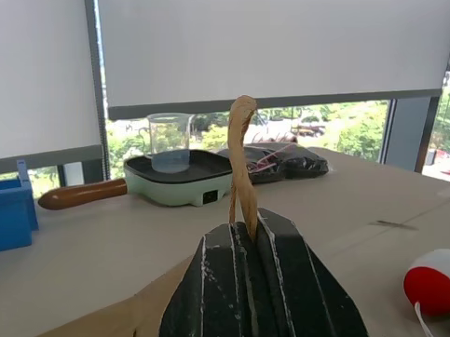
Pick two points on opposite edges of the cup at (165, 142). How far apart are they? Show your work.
Actual size ≈ 6.4 cm
Opposite edges: (151, 142), (188, 142)
Size in pixels = 188 − 151 = 37 px
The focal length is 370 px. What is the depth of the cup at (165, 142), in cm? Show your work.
Distance = focal length × actual size / size in pixels = 370 × 6.4 / 37 = 64.0 cm
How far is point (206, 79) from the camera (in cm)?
83.5
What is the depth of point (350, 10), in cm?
92.8
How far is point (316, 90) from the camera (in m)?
0.98
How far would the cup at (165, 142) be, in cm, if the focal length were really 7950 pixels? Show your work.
Distance = focal length × actual size / size in pixels = 7950 × 6.4 / 37 = 1375.1 cm
